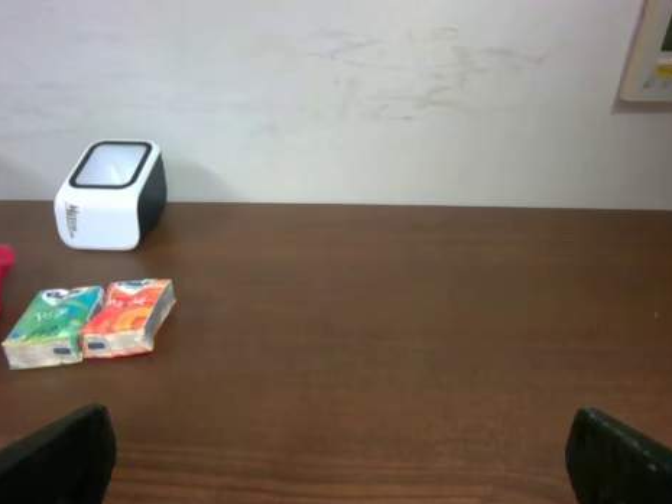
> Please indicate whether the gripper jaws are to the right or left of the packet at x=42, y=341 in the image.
right
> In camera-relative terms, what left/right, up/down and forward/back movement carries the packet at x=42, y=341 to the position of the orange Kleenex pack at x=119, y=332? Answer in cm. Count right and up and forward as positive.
[5.3, 0.5, 0.9]
